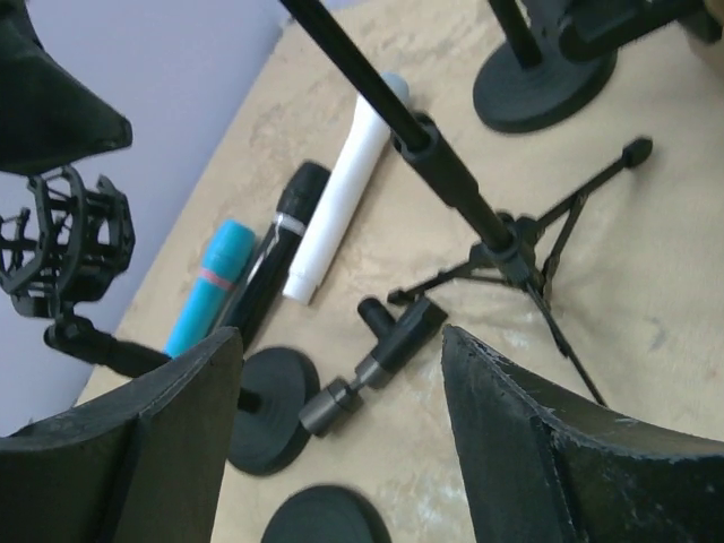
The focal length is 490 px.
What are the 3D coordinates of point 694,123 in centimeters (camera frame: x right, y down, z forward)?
(20.4, -9.1, 30.8)

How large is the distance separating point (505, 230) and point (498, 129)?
176mm

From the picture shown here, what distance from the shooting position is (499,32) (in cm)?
46.0

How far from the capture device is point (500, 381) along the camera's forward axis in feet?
0.324

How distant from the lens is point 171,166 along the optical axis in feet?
2.465

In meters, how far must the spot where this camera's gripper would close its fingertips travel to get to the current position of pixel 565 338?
0.169

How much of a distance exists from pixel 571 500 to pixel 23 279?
0.322 metres

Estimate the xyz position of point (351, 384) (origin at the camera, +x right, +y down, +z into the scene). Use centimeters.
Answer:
(-0.8, 8.2, 35.7)

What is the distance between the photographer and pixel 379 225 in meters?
0.440

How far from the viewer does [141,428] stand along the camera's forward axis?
0.074 metres

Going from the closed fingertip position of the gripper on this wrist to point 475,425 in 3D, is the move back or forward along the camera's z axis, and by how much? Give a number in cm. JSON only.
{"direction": "back", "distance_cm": 3.6}

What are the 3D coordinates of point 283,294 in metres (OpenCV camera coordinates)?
(-0.077, 0.023, 0.478)

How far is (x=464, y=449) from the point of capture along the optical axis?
12.1 cm

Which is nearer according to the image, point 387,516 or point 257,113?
point 387,516

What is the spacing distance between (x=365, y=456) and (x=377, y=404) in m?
0.037

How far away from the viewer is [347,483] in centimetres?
34.1

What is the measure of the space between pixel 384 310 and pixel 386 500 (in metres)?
0.131

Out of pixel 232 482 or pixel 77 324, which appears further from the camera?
pixel 232 482

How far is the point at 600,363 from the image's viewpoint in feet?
0.915

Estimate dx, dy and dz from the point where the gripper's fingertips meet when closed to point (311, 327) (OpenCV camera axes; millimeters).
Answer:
(-37, 21, 286)

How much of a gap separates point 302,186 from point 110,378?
0.382m

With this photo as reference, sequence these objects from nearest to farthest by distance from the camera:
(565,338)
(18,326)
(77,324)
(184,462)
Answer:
(184,462), (565,338), (77,324), (18,326)

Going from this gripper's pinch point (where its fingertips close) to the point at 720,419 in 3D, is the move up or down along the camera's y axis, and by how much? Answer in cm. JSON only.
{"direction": "down", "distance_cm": 4.2}

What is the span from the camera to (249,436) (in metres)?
0.396

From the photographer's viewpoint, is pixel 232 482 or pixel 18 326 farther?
pixel 18 326

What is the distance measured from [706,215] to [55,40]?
0.732m

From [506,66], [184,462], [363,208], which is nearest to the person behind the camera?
[184,462]
